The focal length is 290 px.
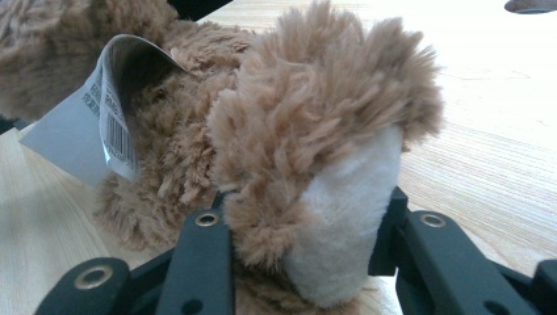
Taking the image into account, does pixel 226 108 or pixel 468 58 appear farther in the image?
pixel 468 58

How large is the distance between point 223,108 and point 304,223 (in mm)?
35

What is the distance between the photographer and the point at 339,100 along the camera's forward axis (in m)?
0.066

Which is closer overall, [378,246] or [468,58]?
[378,246]

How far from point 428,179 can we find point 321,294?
12.3 centimetres

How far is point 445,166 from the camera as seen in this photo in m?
0.174

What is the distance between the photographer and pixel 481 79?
0.220 meters

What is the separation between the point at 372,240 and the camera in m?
0.075

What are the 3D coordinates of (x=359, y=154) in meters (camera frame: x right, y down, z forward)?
(0.019, -0.001, 0.067)

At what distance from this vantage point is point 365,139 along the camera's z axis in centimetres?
6.7

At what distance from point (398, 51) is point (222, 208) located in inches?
2.34

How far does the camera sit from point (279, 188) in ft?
0.224

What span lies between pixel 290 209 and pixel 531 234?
13.7 cm

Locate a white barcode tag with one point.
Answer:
[99,131]

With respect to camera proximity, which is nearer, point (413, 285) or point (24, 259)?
point (413, 285)

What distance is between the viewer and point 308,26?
0.069m

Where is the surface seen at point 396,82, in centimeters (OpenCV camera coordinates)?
(2.8, -1.8, 6.7)

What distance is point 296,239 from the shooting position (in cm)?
6.8
